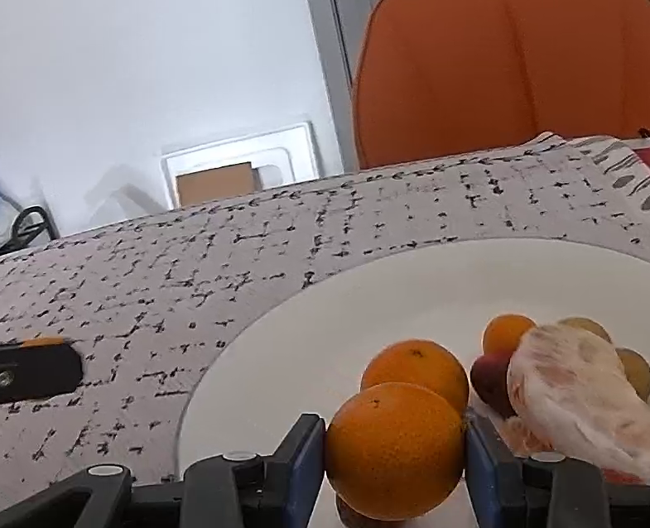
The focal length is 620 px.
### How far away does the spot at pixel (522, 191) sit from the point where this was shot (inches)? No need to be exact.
About 17in.

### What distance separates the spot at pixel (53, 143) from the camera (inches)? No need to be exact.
About 72in from the camera.

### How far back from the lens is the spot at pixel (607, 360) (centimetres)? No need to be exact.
I'd estimate 19cm.

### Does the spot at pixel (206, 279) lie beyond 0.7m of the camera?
No.

